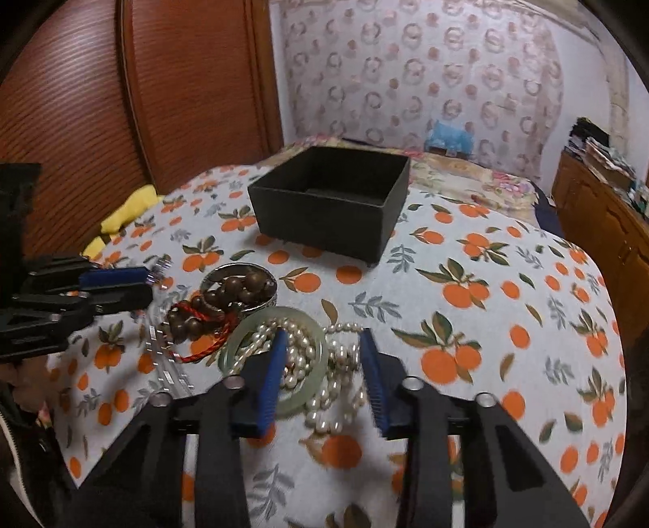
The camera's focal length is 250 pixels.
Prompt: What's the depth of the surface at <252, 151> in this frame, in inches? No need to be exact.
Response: 47 inches

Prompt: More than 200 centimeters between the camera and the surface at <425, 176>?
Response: no

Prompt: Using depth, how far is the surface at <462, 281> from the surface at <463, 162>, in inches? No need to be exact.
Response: 49 inches

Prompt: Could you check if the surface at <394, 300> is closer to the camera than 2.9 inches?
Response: no

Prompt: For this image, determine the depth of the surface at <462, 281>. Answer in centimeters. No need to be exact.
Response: 19 centimeters

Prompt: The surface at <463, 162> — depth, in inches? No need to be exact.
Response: 43 inches

